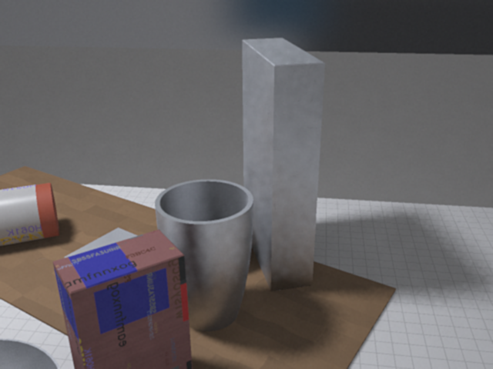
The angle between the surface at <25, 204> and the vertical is 46 deg.
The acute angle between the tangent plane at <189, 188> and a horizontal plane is 89 deg.
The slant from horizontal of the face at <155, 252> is 0 deg.
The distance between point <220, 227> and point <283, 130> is 4 inches.
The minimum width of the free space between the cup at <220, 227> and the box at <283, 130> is 1 inch.
